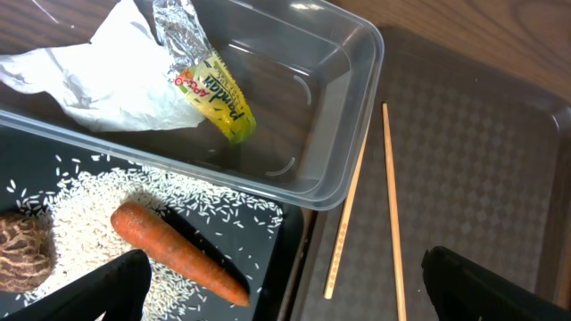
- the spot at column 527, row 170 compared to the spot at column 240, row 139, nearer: The spot at column 240, row 139.
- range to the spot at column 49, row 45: 238 mm.
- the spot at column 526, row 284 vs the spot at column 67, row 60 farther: The spot at column 526, row 284.
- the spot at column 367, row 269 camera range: 289 mm.
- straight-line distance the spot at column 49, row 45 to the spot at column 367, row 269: 349 mm.
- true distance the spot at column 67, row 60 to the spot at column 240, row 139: 148 mm.
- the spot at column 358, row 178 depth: 291 mm.
